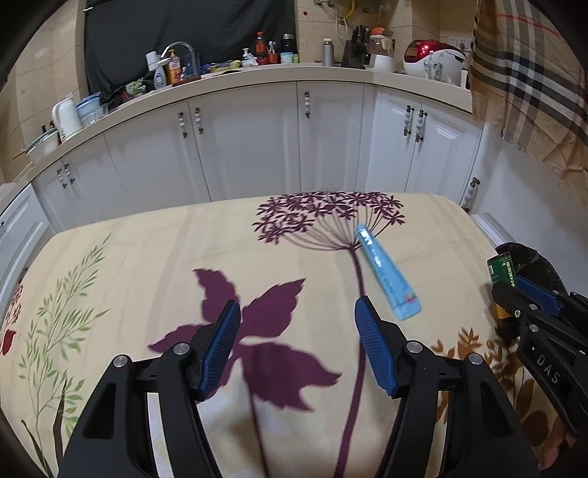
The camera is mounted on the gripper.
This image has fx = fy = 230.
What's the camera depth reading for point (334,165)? 1034mm
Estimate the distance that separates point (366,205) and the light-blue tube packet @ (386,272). 106mm
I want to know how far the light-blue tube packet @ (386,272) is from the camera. 166mm
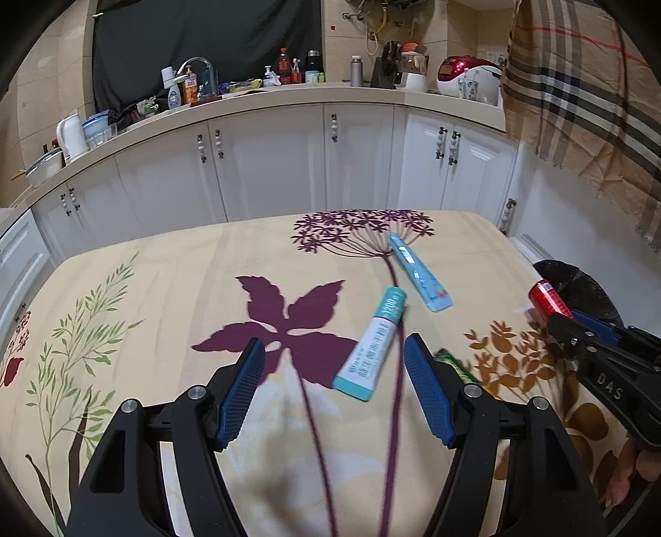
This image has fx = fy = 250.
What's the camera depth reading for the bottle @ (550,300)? 150mm
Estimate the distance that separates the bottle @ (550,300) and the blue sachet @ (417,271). 123mm
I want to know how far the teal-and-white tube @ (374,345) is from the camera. 161mm
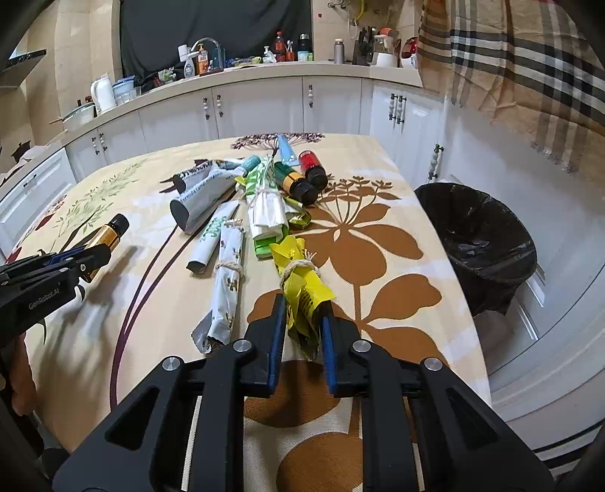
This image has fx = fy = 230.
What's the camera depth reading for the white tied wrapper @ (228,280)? 144mm
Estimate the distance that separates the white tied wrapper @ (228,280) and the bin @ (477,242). 522mm
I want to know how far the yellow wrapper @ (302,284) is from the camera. 117mm
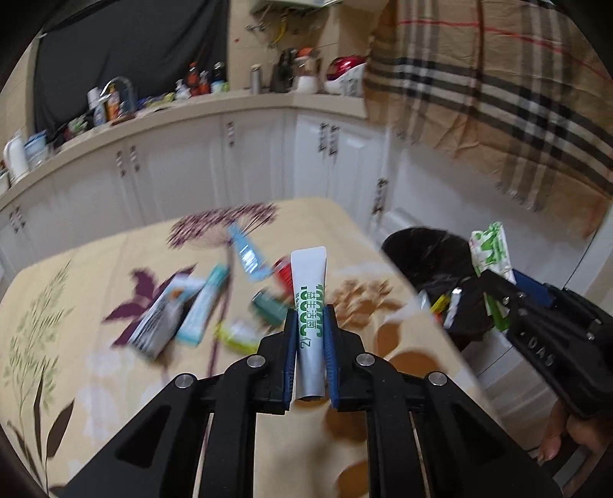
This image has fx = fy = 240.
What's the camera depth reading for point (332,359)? 79mm
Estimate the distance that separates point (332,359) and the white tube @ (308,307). 44mm
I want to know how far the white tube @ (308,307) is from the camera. 121mm
